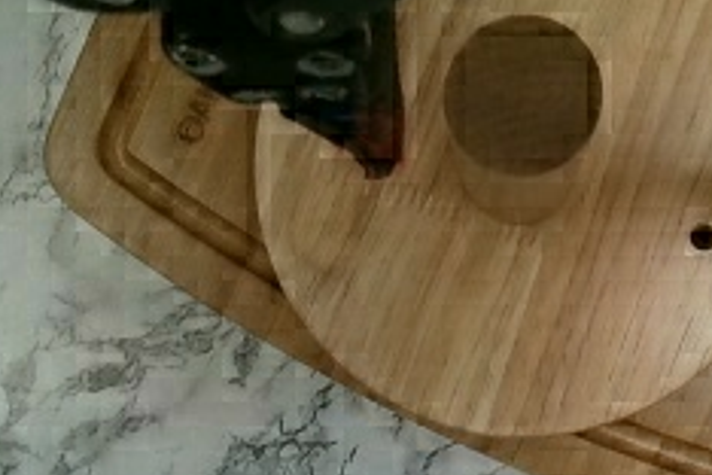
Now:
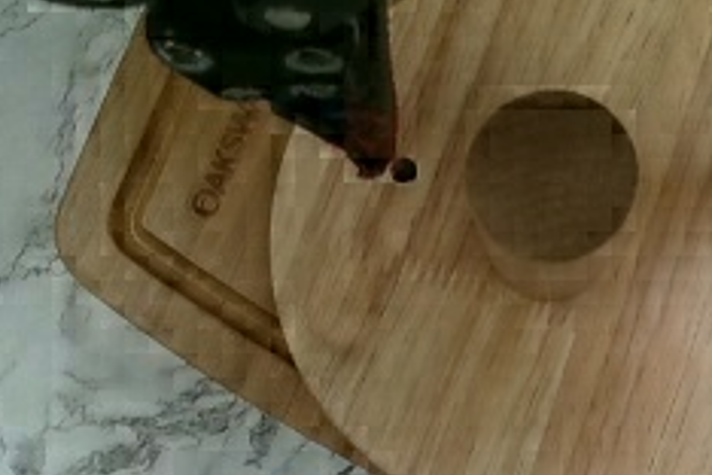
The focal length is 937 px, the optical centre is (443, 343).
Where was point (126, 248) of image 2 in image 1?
[114, 173]
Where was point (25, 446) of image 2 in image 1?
[16, 365]
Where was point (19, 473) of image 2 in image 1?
[10, 391]
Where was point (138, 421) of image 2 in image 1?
[125, 342]
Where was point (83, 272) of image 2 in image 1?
[72, 196]
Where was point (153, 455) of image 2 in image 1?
[140, 374]
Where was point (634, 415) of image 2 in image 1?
[595, 331]
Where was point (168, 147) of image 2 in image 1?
[154, 76]
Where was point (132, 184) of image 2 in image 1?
[118, 111]
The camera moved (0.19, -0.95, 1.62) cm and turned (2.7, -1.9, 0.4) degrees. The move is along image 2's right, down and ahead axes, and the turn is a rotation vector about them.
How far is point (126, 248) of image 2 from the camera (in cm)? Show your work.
In image 1: (114, 173)
Lens distortion: small
Corrected for the turn = (114, 173) rotated by (-2.7, 1.9, -0.4) degrees = (150, 222)
Disparity in y = 222 − 248 = -26 px
Pixels from centre = 222 − 343 = -121 px
Depth = (focal length × move down − pixels from centre × move ahead) ÷ disparity = (937 × (-0.95) − (-121) × 1.62) ÷ (-26) = (-890.15 − (-196.02)) ÷ (-26) = -694.13 ÷ (-26) = 26.7 cm
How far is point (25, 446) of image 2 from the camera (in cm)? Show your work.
In image 1: (16, 365)
Lens distortion: small
Corrected for the turn = (16, 365) rotated by (-2.7, 1.9, -0.4) degrees = (52, 411)
Disparity in y = 411 − 446 = -35 px
Pixels from centre = 411 − 343 = 68 px
Depth = (focal length × move down − pixels from centre × move ahead) ÷ disparity = (937 × (-0.95) − 68 × 1.62) ÷ (-35) = (-890.15 − 110.16) ÷ (-35) = -1000.31 ÷ (-35) = 28.6 cm
